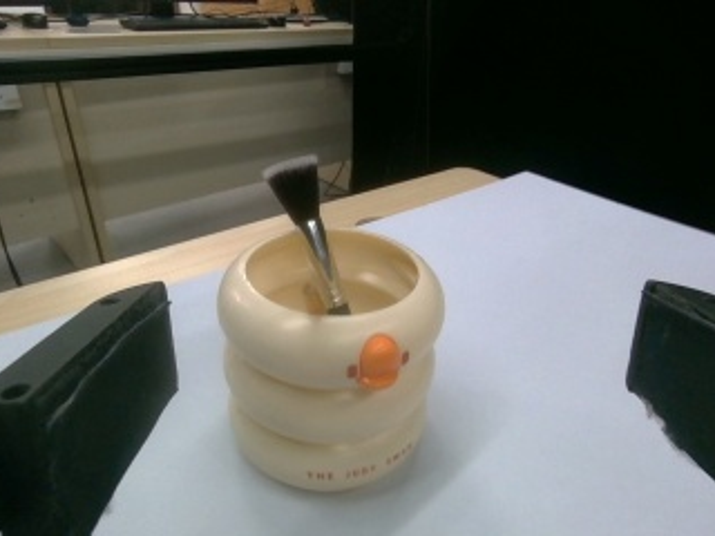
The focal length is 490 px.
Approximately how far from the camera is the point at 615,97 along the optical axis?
3.374 feet

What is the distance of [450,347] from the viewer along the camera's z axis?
32.9cm

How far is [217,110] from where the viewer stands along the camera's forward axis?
1476 mm

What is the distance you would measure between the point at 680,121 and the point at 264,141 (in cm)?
117.6

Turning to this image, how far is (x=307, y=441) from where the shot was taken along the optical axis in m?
0.209

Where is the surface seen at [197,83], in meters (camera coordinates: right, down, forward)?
(-0.466, -0.537, 1.402)

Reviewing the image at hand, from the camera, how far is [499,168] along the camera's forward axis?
1343mm

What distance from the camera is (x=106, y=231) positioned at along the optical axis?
141.5 cm

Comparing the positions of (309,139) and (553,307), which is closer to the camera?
(553,307)

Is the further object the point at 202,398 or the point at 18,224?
the point at 18,224

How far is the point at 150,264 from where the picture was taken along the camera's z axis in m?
0.440

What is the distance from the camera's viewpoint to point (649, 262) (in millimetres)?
446

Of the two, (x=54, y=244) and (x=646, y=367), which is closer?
(x=646, y=367)

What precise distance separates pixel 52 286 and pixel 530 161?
3.739 ft

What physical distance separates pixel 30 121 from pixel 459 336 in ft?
4.125

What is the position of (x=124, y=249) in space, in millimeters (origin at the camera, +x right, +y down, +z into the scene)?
(-744, -60, 1531)

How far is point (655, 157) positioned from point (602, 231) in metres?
0.650
